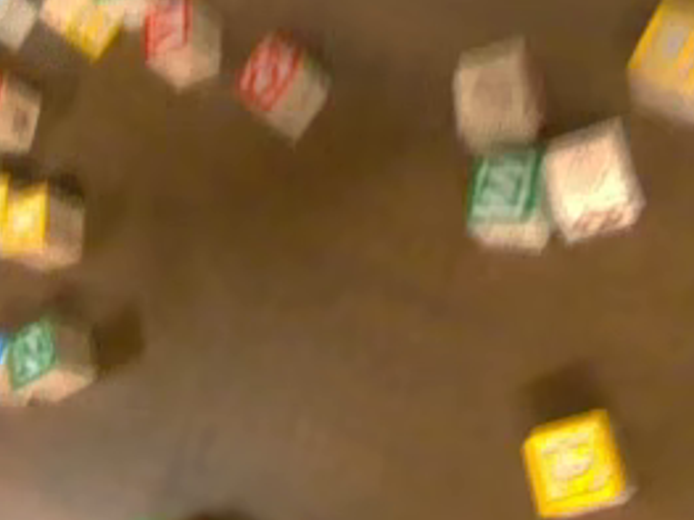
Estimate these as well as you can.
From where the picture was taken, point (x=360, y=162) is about 0.441 m away.
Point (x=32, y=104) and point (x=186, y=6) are 0.132 m apart.
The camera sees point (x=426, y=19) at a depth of 0.451 m.
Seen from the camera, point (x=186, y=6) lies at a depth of 0.490 m.
